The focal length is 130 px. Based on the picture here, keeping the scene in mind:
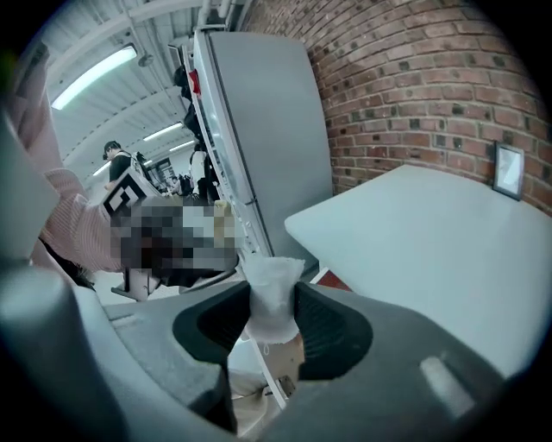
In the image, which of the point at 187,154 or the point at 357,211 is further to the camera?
the point at 187,154

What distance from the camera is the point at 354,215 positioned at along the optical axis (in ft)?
0.708

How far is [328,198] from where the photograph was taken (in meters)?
0.781

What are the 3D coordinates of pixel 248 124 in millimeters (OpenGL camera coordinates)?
(-95, 385, -455)

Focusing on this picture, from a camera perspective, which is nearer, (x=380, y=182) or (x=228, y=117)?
(x=380, y=182)

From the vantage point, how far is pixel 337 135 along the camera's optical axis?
24.64 inches

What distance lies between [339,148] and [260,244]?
0.715 m

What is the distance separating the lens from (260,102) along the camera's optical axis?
1.430ft

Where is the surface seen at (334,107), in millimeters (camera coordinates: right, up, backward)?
(340, 620, -547)

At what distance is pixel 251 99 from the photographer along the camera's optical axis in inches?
16.41

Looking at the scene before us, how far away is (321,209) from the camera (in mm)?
258

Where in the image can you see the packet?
(273, 276)

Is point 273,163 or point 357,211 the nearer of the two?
point 357,211

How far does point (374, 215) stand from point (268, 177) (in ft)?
1.507

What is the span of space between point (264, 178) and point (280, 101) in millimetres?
364

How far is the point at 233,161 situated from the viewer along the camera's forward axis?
0.491m

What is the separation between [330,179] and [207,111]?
31.64 inches

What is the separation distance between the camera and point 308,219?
242 mm
